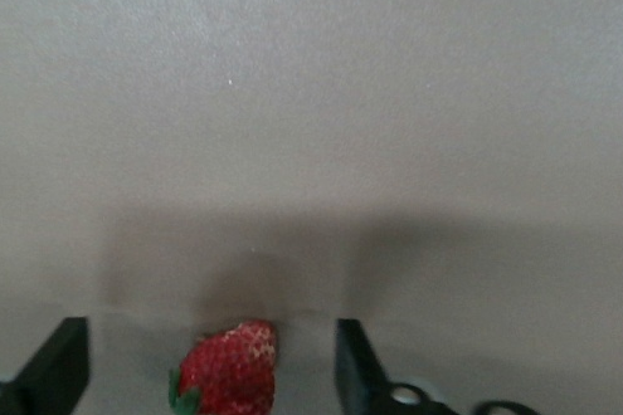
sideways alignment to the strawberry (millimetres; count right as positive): +5
